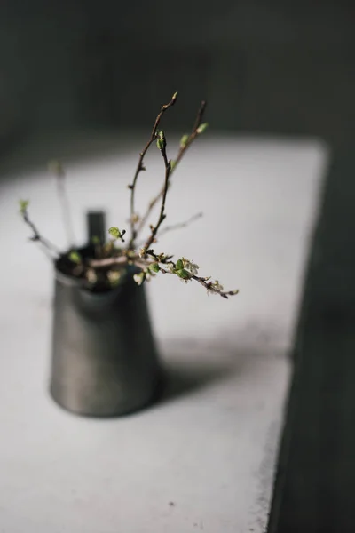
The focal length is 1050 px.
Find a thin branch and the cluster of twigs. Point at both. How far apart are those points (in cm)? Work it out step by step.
Thin branch: pixel (141, 169), depth ≈ 89.6 cm
Cluster of twigs: pixel (130, 254), depth ≈ 92.9 cm
Offset in the image plane ≈ 7.3 cm
Depth offset = 92.9 - 89.6 = 3.3 cm
Total distance = sqrt(offset in the image plane^2 + depth offset^2) = sqrt(7.3^2 + 3.3^2) = 8.0 cm
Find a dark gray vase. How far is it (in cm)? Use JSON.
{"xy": [102, 349], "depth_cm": 95.8}
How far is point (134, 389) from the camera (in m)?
0.99
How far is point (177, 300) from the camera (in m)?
1.21
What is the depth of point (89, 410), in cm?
99.2
